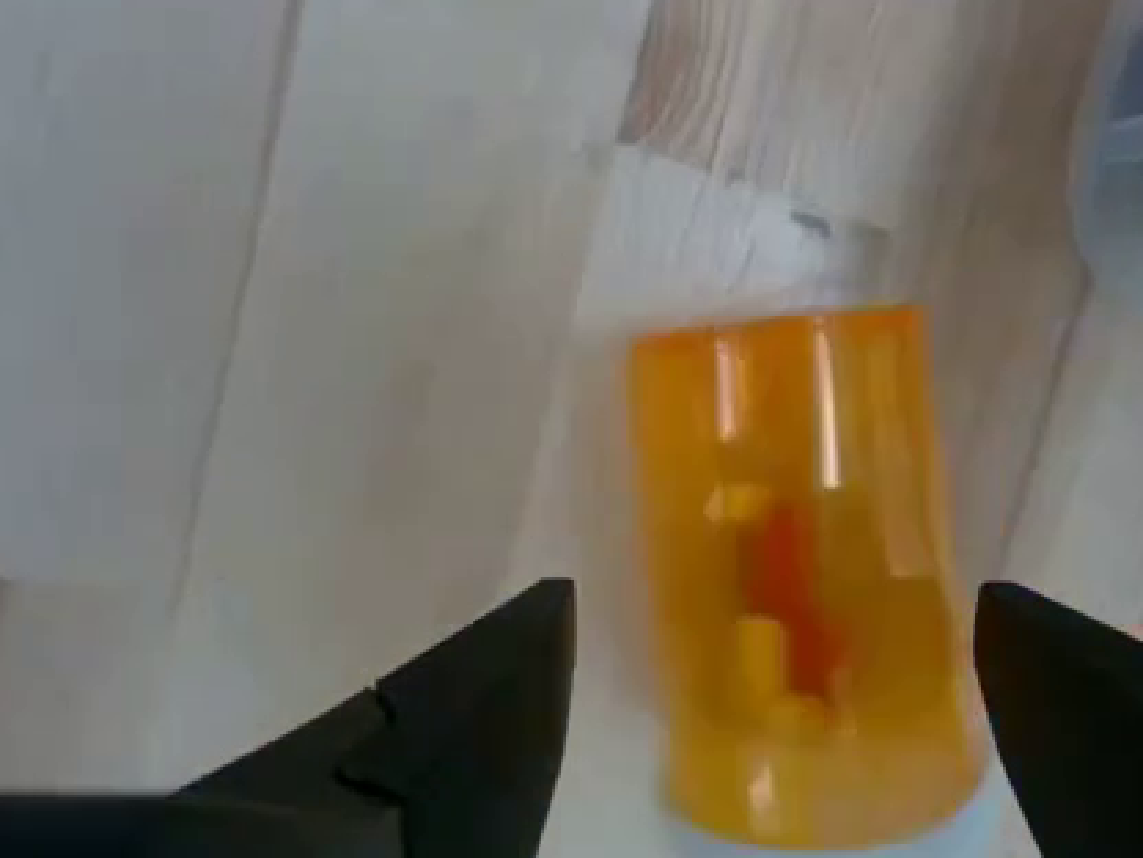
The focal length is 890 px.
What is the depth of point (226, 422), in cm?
12.3
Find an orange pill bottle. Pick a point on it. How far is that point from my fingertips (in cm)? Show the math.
Where the fingertips would meet: at (780, 615), depth ≈ 10.9 cm
Orange pill bottle: at (822, 710), depth ≈ 11.6 cm
Ahead = object depth − fingertip depth = 11.6 − 10.9 = 0.7 cm
Right of the fingertips ≈ 0.6 cm
Down from the fingertips ≈ 1.4 cm
Distance = √(ahead² + right² + down²) = √(0.7² + 0.6² + 1.4²) = 1.7 cm
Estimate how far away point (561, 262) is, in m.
0.128
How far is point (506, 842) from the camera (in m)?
0.079
